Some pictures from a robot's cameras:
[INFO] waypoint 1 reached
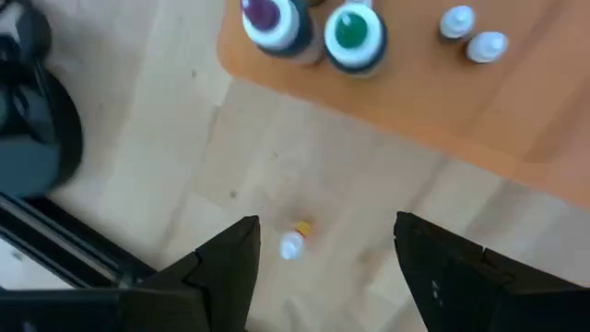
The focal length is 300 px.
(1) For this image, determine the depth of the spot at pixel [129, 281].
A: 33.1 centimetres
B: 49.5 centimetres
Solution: A
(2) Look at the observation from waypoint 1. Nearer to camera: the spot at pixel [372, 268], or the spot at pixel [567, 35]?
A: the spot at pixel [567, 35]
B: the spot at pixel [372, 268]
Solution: A
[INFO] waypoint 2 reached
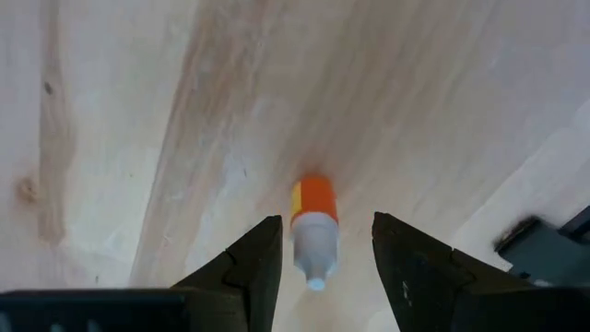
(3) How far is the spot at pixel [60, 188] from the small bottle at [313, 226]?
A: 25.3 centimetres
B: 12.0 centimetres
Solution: B
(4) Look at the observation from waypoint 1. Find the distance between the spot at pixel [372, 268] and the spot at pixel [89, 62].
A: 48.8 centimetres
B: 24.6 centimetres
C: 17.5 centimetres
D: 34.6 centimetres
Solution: D
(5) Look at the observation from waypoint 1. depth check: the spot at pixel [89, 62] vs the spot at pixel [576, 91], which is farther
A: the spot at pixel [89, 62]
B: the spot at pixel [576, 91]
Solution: A
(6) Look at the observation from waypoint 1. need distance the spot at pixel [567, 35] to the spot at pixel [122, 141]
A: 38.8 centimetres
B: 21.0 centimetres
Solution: A
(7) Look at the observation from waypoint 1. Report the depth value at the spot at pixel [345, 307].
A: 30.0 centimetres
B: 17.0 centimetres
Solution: A
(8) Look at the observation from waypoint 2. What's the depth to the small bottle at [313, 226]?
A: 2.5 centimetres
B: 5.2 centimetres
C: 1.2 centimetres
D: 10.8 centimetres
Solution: D
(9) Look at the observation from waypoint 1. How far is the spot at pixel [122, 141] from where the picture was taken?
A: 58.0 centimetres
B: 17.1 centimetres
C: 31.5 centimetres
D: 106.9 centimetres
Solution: C
